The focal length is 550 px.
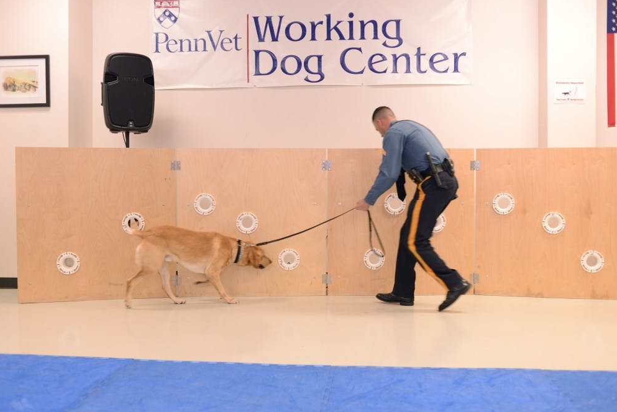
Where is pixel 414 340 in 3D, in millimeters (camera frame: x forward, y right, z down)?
(3375, 657, 830)

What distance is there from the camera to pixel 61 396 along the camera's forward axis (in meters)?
2.42

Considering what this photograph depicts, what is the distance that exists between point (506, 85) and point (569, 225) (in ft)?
6.01

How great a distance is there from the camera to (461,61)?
577 cm

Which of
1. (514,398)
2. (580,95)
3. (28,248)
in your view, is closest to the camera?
(514,398)

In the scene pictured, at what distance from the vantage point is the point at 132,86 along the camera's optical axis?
5285 millimetres

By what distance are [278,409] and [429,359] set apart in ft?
3.44

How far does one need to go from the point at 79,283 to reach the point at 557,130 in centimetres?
477

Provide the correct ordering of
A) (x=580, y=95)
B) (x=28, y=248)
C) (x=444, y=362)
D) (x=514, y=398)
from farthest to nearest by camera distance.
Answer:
(x=580, y=95)
(x=28, y=248)
(x=444, y=362)
(x=514, y=398)

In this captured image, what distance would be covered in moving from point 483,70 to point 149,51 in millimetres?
3624

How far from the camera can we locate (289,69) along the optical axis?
5.88m

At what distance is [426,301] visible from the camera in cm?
465

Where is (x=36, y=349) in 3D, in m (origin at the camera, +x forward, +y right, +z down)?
(3.17, -1.58, 0.84)

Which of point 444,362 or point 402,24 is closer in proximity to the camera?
point 444,362

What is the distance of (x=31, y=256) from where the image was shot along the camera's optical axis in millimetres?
4578

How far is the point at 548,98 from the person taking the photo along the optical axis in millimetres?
5551

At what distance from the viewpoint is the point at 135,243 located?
15.3 feet

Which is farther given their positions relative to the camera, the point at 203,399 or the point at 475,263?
the point at 475,263

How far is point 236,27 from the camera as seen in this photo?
232 inches

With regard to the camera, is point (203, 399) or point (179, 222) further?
point (179, 222)

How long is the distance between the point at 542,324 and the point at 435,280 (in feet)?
2.93

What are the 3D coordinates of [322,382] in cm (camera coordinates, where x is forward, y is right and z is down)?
(257, 7, 83)

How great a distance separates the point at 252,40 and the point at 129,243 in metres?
2.60
